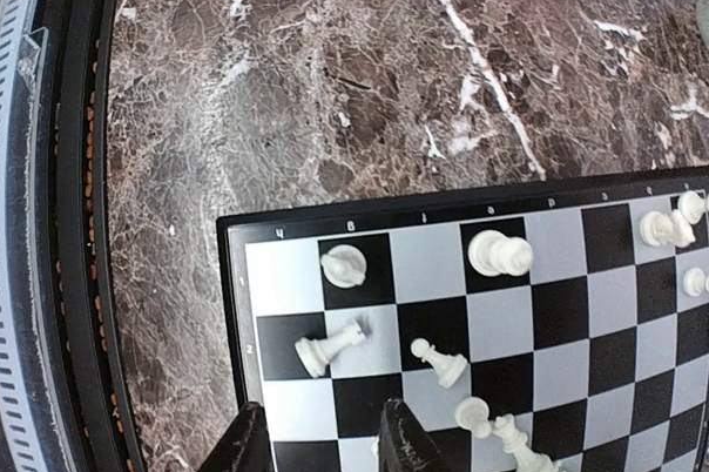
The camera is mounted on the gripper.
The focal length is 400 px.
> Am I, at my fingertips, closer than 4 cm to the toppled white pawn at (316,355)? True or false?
false
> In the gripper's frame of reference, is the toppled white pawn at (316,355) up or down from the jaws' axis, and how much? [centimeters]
Move 3 cm down.
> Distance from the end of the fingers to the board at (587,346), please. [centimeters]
The board at (587,346) is 14 cm away.
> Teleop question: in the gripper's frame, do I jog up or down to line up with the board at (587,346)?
It's down.
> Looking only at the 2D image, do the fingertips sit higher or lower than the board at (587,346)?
The fingertips are lower in the 2D image.
